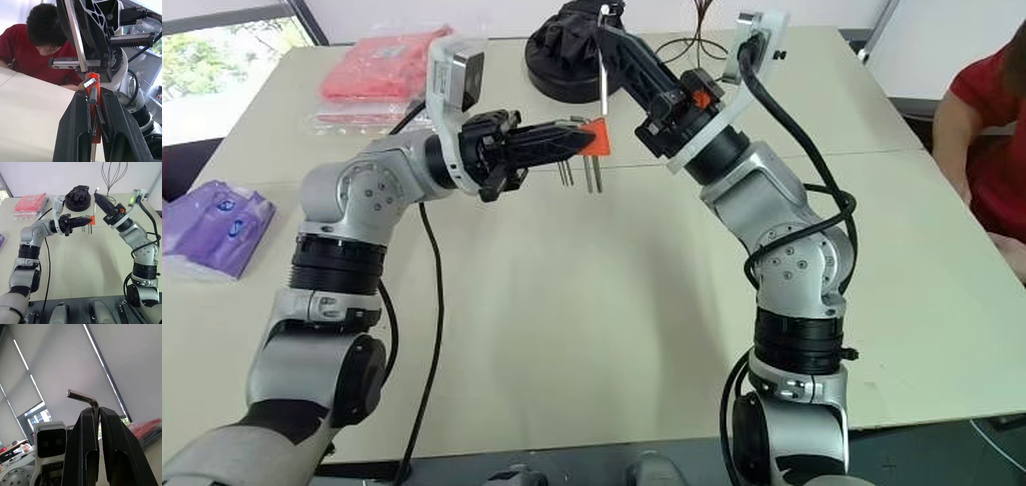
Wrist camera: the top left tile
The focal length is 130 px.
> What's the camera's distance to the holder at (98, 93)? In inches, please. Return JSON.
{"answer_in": 3.4}
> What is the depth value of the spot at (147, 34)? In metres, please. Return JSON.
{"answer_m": 0.119}
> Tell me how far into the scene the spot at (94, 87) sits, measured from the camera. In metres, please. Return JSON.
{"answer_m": 0.086}
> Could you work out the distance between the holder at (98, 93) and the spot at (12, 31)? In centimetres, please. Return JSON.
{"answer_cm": 72.5}
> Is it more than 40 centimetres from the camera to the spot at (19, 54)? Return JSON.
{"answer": true}
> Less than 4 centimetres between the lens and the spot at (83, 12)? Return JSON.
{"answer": false}
